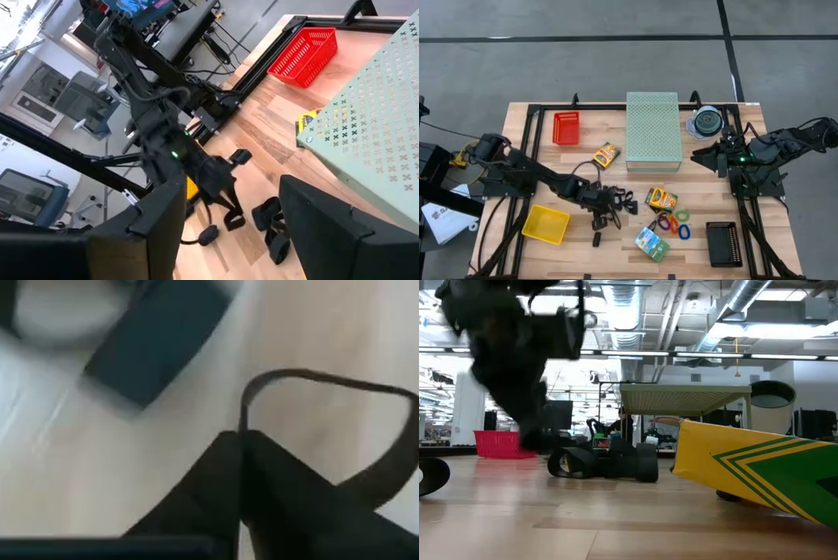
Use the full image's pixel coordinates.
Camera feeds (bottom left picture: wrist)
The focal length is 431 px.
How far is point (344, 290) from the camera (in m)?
0.160
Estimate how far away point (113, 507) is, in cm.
13.2
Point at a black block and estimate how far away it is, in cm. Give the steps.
Position in the image: (162, 329)
Opposite edges: (129, 307), (191, 358)
Apparent span = sqrt((191 - 129)^2 + (358 - 307)^2) = 80 px
Physical span ≈ 2.4 cm
Depth = focal length * physical span / apparent span = 431 * 2.4 / 80 = 12.9 cm
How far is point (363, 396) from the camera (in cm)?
15.8
